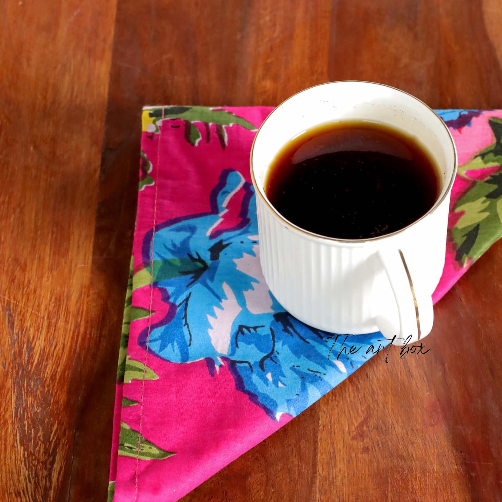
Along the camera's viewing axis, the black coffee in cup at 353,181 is 53.6 centimeters out.
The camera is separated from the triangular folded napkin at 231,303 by 55.9 centimeters.
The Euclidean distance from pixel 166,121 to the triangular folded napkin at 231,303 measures 9.9 centimeters.
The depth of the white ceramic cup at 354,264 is 50.5 centimeters.
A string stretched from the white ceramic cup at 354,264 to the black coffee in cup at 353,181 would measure 4.6 centimeters.
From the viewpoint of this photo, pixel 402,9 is 65.7 centimeters away.
